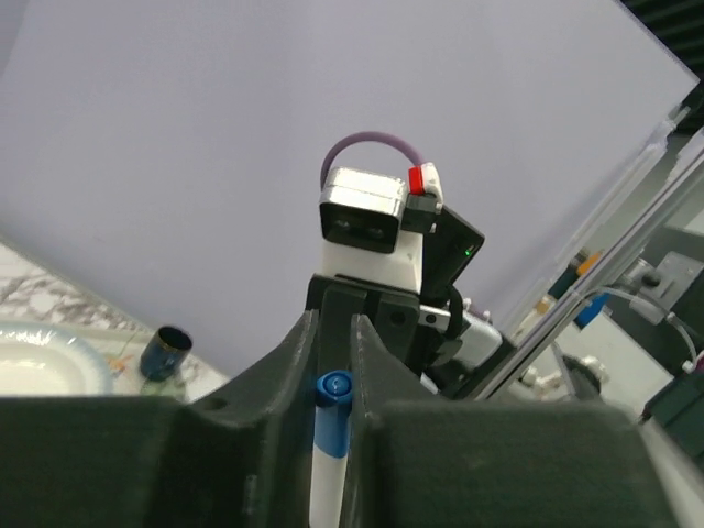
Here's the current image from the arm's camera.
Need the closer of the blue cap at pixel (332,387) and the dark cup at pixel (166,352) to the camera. The blue cap is the nearer one.
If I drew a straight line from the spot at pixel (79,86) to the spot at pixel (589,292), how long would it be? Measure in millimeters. approx 953 millimeters
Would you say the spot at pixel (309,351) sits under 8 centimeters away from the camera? Nope
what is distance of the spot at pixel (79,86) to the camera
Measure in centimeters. Roughly 74.3 centimeters from the viewpoint.
